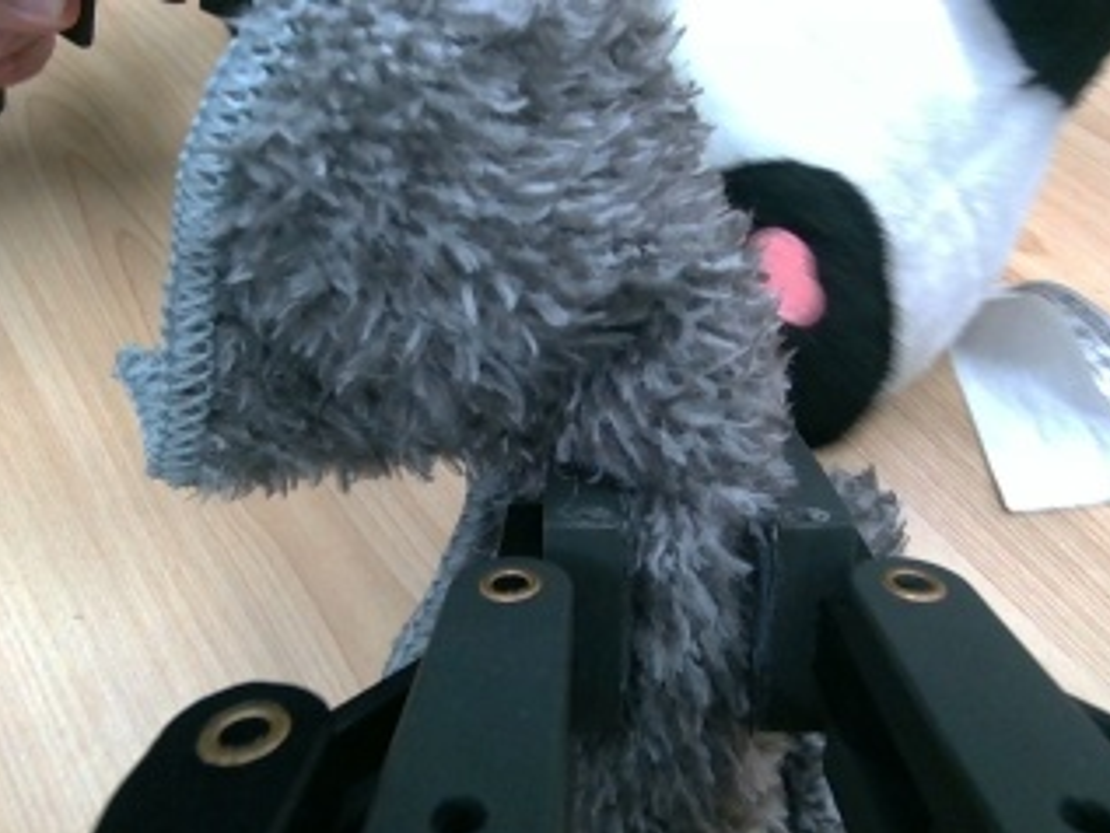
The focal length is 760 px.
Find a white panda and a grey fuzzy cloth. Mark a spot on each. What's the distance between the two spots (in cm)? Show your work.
White panda: pixel (887, 106), depth ~ 14.9 cm
Grey fuzzy cloth: pixel (467, 299), depth ~ 8.2 cm
Offset in the image plane ~ 8.6 cm
Depth offset = 14.9 - 8.2 = 6.7 cm
Straight-line distance = sqrt(offset in the image plane**2 + depth offset**2) = sqrt(8.6**2 + 6.7**2) = 10.9 cm
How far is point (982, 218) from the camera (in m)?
0.16
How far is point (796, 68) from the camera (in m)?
0.15
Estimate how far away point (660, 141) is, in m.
0.08
